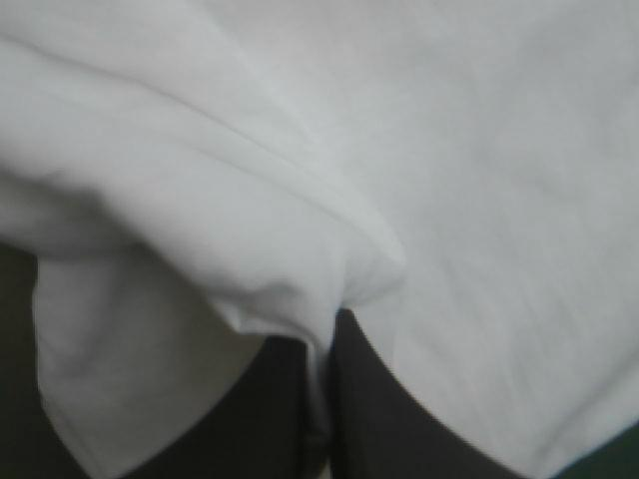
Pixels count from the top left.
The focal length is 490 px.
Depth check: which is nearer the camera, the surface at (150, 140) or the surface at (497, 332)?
Of the surface at (150, 140) and the surface at (497, 332), the lower depth value goes to the surface at (150, 140).
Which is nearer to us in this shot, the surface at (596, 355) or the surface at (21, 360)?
Measured from the camera, the closer of the surface at (596, 355) and the surface at (21, 360) is the surface at (21, 360).
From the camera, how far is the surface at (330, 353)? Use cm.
The surface at (330, 353) lies at roughly 9.6 cm from the camera.
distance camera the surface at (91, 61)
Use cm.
From the lens, the surface at (91, 61) is about 12.0 cm away.
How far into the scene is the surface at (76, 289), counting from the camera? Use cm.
The camera's distance to the surface at (76, 289) comes out to 13.2 cm.
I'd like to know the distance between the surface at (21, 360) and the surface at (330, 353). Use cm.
Measured point to point, the surface at (21, 360) and the surface at (330, 353) are 9.2 cm apart.
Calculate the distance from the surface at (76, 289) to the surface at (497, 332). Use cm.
The segment joining the surface at (76, 289) and the surface at (497, 332) has a length of 12.5 cm.
